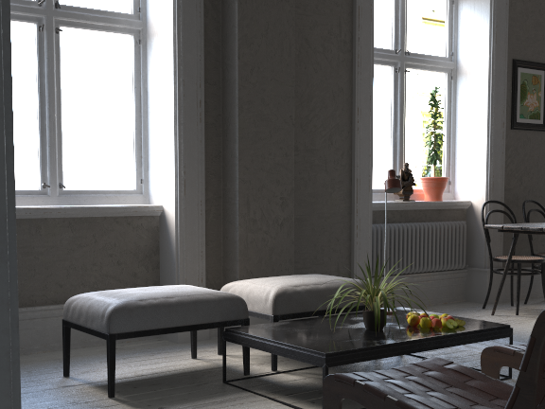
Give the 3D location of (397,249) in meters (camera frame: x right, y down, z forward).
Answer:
(1.03, 0.37, 6.86)

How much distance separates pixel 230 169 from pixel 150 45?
0.99 m

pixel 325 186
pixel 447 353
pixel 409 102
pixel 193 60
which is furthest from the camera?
pixel 409 102

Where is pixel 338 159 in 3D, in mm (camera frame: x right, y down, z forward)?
(495, -335, 6316)

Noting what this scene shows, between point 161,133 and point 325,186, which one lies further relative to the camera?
point 325,186

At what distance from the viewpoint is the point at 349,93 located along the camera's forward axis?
6.37 m

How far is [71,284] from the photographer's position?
5326 mm

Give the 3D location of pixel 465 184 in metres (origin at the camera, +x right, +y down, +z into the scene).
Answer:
(1.74, -0.18, 7.49)

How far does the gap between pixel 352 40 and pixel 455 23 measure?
5.32 ft

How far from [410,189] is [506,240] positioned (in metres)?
1.14

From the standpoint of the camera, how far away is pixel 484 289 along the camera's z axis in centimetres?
730

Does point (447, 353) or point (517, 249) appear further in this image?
point (517, 249)

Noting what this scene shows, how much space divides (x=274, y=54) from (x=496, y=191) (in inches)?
106

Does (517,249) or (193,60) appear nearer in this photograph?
(193,60)

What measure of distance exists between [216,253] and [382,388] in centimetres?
305

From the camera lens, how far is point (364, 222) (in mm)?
6451

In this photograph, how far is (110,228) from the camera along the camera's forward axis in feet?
18.0

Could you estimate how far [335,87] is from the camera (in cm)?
629

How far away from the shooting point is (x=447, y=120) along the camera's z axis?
7.58 m

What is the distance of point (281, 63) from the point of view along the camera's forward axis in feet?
18.9

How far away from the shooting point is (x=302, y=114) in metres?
6.11

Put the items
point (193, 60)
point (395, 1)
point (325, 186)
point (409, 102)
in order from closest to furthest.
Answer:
point (193, 60) → point (325, 186) → point (395, 1) → point (409, 102)

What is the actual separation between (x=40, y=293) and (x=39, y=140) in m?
0.97
